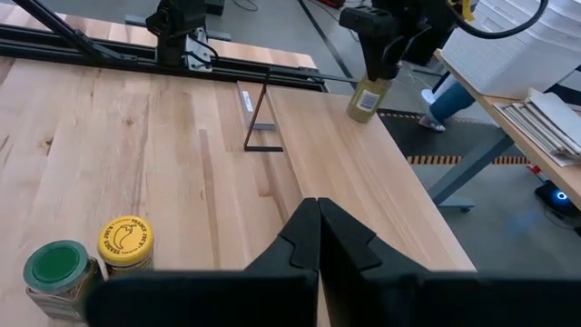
camera range to pixel (478, 207):
2033 mm.
camera range to pixel (565, 169):
862 mm.
camera range to pixel (546, 195):
2339 mm.
camera range to pixel (475, 24):
1049 mm.
camera range to pixel (29, 311):
315 mm.
camera range to pixel (463, 54):
1109 mm.
pixel (339, 292) z-depth:
75 mm.
